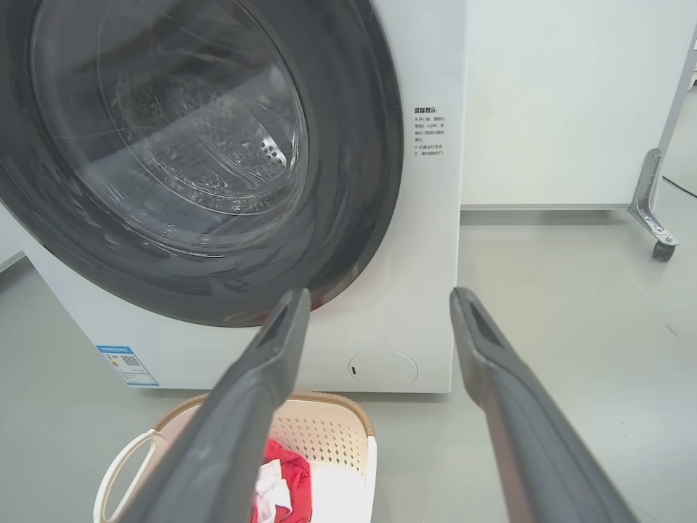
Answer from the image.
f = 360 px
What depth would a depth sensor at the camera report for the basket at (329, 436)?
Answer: Close to 0.485 m.
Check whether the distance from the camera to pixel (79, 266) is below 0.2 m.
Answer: nope
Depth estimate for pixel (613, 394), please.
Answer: Depth: 0.518 m.
